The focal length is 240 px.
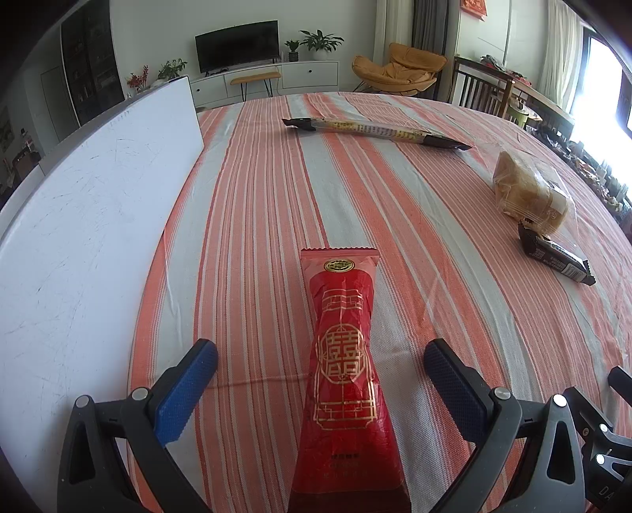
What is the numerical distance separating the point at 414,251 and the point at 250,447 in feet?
0.472

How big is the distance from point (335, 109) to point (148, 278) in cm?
34.7

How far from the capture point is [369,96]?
393mm

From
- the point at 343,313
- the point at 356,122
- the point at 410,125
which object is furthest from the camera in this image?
the point at 410,125

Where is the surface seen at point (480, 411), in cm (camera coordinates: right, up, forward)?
(5.1, -4.4, 5.4)

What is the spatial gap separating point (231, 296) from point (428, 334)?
10.8 cm

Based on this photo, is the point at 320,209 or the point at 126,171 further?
the point at 320,209

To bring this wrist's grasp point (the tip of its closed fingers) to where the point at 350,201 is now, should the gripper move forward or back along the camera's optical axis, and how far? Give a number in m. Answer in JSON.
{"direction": "forward", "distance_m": 0.045}

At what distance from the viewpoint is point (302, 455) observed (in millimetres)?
61

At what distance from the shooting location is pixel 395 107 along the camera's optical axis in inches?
13.31

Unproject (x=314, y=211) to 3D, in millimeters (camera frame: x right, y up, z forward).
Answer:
(-3, 42, 169)

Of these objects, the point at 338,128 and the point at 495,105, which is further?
the point at 495,105

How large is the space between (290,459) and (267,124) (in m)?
0.349

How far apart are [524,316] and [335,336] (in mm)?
134

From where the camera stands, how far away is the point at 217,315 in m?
0.122

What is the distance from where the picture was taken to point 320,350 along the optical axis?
86mm

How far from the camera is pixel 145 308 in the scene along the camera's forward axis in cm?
12.3

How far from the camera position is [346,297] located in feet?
0.325

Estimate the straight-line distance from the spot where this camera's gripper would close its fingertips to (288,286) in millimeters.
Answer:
31

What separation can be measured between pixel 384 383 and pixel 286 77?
271.5 centimetres

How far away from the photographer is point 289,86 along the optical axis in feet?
6.444

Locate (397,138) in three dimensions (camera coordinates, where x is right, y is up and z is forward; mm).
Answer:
(92, 156, 244)

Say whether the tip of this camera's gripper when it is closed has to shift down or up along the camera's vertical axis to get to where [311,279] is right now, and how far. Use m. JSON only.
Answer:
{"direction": "up", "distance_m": 0.031}

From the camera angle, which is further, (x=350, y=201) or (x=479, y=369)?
(x=350, y=201)

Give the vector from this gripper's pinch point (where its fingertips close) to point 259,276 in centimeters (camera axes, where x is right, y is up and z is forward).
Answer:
(-3.4, 3.2, 0.7)

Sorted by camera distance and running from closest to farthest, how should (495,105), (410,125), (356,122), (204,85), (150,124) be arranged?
(150,124), (356,122), (410,125), (495,105), (204,85)

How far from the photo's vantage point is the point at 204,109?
1843 mm
